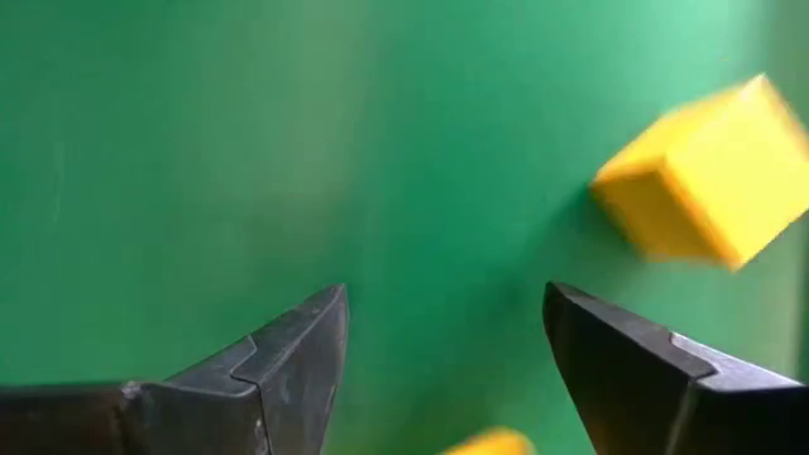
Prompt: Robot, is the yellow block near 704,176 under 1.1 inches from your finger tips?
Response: No

